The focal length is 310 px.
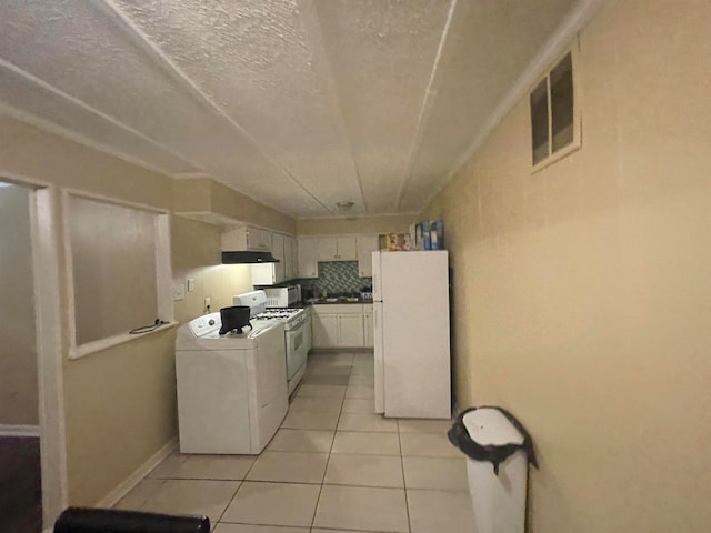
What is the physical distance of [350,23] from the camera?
1.01 m

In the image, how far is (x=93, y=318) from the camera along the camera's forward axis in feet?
7.72

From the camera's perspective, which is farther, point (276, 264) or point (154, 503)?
point (276, 264)

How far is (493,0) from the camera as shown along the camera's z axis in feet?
3.02

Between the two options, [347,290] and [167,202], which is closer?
[167,202]

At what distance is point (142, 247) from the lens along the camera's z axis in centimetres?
254

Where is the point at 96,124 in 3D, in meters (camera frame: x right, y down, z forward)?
(-1.40, -0.76, 1.69)

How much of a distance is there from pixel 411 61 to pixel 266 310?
3697 mm

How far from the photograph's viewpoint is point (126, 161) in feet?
7.20

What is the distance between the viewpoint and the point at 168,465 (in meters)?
2.40

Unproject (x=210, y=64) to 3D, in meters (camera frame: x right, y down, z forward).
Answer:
(-0.55, -0.77, 1.19)

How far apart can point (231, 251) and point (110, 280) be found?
3.85ft

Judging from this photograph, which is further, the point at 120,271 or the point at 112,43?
the point at 120,271

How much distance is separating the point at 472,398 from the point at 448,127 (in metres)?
2.02

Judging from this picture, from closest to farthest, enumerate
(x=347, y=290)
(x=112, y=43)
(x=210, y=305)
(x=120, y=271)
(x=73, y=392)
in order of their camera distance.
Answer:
(x=112, y=43) → (x=73, y=392) → (x=120, y=271) → (x=210, y=305) → (x=347, y=290)

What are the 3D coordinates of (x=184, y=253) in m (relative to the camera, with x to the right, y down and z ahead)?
(-1.53, -0.11, 2.81)

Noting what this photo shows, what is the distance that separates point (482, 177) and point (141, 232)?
8.67 ft

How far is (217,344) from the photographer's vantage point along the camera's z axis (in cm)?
253

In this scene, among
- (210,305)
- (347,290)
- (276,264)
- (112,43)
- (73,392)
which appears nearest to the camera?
(112,43)

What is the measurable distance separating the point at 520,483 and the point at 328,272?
15.2 ft

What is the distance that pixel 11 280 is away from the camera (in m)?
2.75

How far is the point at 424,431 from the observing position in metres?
2.79

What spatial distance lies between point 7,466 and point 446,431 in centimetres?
344
